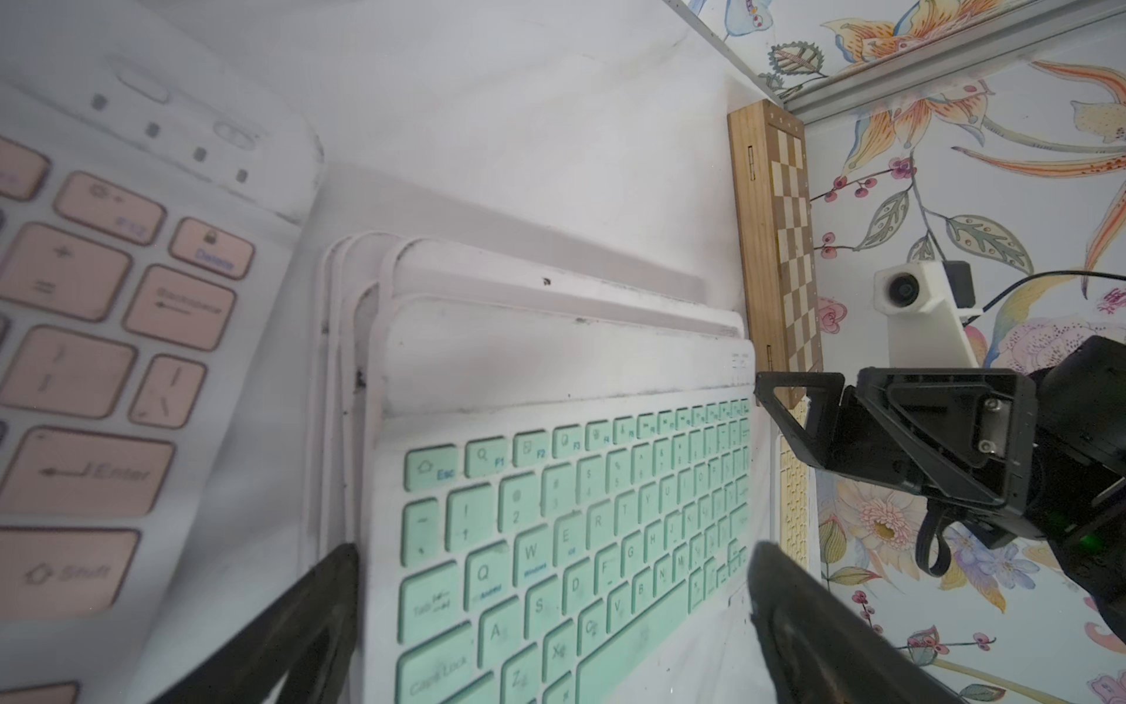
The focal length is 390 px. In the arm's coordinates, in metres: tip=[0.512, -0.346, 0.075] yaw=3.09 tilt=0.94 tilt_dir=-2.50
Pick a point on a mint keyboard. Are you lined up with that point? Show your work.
Mint keyboard: pixel (596, 546)
Where the gripper would land, going straight down: (502, 540)
Error right in the image: about 0.043 m
Error up in the image: about -0.013 m
Image right, in the arm's axes = (cos(yaw), sin(yaw)) = (cos(3.09), sin(3.09)) = (-0.999, 0.052)
Image up, in the arm's axes = (-sin(yaw), cos(yaw)) = (-0.052, -0.999)
Move = error right * image right + error up * image up = 0.043 * (-0.999, 0.052) + (-0.013) * (-0.052, -0.999) = (-0.042, 0.015) m
New position = tip + move = (0.512, -0.346) + (-0.042, 0.015) = (0.470, -0.331) m
Length of the move = sqrt((-0.042)^2 + 0.015^2) = 0.045 m
Lined up (within 0.02 m)? 0.045 >= 0.02, so no
